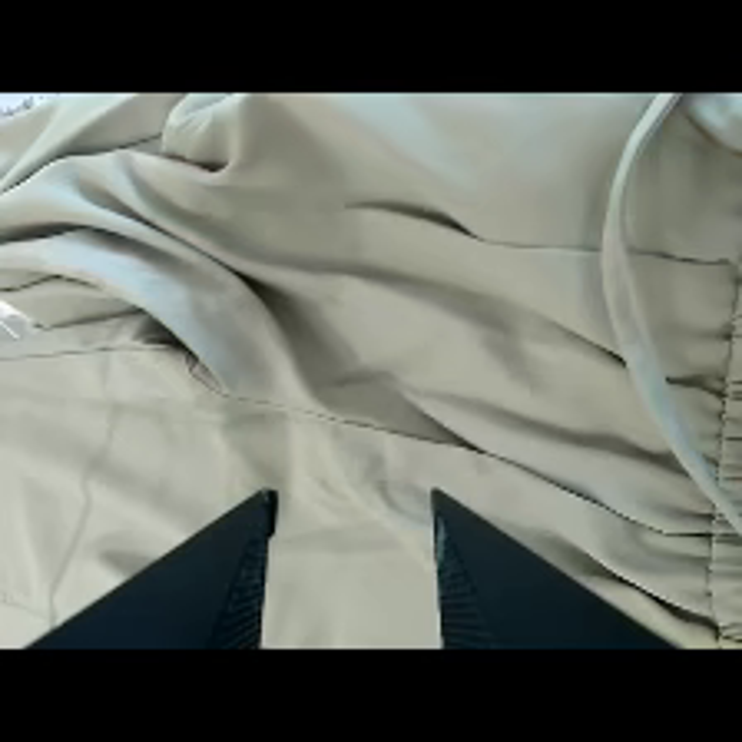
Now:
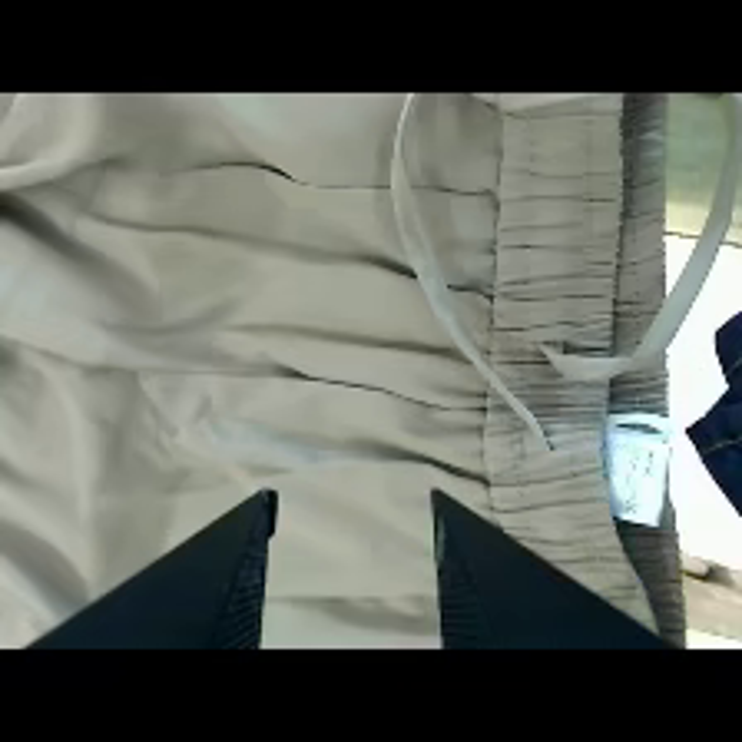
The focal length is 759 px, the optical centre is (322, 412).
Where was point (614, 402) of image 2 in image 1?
out of view
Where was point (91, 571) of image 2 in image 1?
hidden
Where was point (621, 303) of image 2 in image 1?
out of view
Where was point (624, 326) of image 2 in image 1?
out of view
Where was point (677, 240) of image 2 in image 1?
out of view
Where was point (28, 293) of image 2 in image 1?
[118, 327]
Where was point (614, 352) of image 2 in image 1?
out of view
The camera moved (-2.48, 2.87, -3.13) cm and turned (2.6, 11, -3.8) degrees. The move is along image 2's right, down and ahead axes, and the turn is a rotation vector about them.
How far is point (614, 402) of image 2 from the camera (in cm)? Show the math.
Same point in image 1: out of view, so can't triangulate
Estimated depth ≈ 33.5 cm
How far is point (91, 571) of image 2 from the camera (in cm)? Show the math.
Same point in image 1: hidden, so can't triangulate
Estimated depth ≈ 45.1 cm
